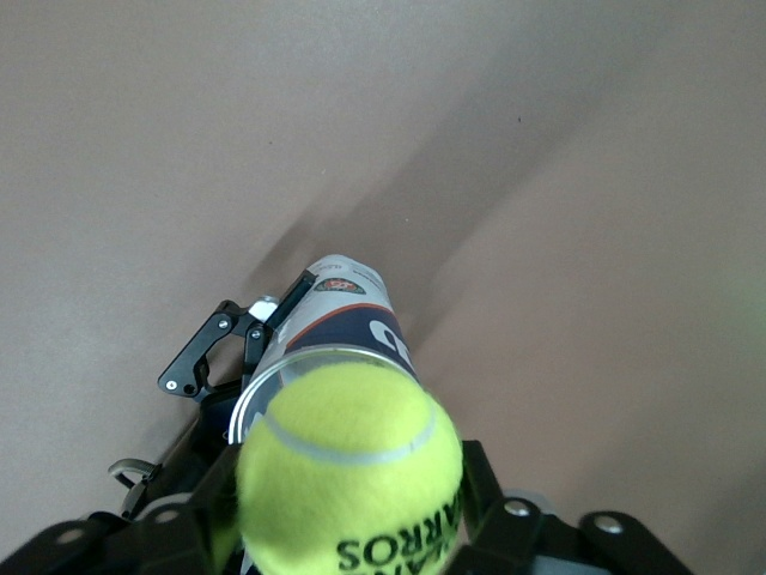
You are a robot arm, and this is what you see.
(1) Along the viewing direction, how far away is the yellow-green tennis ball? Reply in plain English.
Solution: About 0.115 metres.
